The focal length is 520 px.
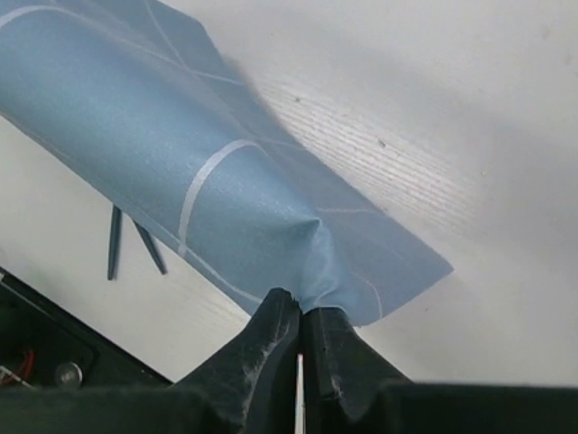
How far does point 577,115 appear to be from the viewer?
17.35 inches

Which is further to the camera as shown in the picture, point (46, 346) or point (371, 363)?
point (46, 346)

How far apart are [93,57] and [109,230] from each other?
375 millimetres

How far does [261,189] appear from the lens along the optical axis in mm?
157

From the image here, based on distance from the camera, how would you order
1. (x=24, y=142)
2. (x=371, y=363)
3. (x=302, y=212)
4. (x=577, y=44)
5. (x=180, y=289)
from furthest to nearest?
(x=24, y=142) > (x=180, y=289) > (x=577, y=44) > (x=302, y=212) > (x=371, y=363)

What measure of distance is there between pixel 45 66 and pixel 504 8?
413 millimetres

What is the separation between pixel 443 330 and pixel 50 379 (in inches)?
15.66

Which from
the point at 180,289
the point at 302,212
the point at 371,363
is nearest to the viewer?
the point at 371,363

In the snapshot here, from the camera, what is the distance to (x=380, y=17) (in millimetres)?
483

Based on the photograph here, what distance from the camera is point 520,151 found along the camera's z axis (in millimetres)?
450

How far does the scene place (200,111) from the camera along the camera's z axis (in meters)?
0.177

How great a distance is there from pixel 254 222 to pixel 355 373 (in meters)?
0.077

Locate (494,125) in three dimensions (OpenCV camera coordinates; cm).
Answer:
(18.2, -8.2, 45.6)

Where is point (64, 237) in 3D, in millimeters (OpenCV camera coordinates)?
(-233, 22, 547)

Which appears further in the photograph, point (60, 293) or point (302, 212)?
point (60, 293)

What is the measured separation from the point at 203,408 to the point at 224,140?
139 mm

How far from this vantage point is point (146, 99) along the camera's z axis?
0.574 ft

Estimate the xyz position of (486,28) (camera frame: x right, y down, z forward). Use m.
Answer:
(0.176, -0.169, 0.461)

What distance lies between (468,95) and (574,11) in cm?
11.4

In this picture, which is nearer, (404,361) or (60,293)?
(404,361)

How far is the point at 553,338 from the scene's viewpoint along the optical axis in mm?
436

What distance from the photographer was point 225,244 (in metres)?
0.159

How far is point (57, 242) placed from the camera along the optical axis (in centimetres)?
54.8
